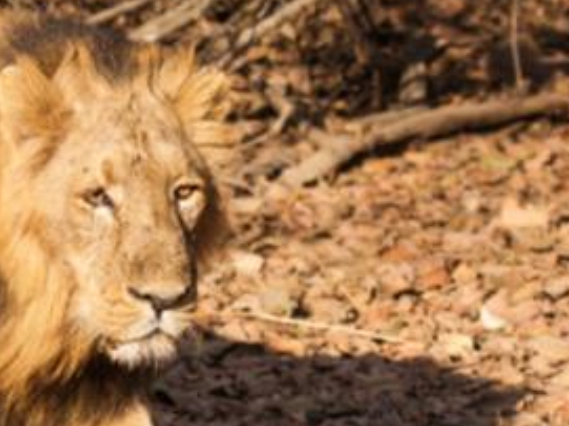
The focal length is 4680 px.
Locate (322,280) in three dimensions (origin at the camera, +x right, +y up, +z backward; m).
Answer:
(0.13, -0.24, -16.55)

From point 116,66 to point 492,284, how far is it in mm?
6493

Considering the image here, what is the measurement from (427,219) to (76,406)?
310 inches

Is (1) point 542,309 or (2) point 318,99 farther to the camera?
(2) point 318,99

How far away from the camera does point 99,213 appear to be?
9508 mm

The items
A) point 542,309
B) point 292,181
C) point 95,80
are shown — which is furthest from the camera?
point 292,181

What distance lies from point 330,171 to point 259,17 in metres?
0.76

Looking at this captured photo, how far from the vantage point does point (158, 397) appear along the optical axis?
46.3 feet

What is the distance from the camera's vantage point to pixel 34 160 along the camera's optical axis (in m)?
9.70

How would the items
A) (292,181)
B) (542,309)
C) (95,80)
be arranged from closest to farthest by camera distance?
(95,80) < (542,309) < (292,181)

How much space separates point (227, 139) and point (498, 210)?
799 centimetres

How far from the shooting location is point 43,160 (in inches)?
382

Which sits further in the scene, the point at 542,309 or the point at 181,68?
the point at 542,309

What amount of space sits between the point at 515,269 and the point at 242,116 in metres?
4.23

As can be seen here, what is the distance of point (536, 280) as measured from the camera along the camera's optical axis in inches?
644

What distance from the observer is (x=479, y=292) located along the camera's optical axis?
16.1m

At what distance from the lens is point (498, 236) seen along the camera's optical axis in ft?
57.4

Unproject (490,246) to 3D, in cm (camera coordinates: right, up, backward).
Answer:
(75, -12, -1723)

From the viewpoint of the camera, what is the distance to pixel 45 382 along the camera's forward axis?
32.7ft

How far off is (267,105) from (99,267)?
11420mm

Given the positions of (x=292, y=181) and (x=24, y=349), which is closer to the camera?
(x=24, y=349)

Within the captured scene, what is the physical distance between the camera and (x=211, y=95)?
33.0ft

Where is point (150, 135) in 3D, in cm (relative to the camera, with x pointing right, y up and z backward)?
(-28, 16, -971)
